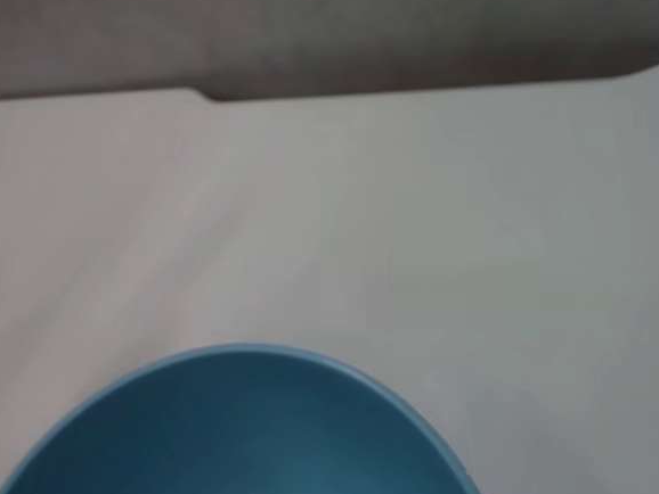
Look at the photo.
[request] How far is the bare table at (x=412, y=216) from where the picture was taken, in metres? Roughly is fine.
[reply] It's roughly 0.38 m from the lens.
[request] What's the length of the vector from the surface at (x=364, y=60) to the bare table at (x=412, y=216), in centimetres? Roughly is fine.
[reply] Estimated: 18 cm.
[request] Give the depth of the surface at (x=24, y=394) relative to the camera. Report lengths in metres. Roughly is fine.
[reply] 0.37 m.
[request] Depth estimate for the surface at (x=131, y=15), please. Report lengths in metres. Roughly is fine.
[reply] Maybe 0.54 m.
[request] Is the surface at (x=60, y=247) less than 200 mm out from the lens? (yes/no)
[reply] no
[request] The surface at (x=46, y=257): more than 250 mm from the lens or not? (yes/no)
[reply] yes
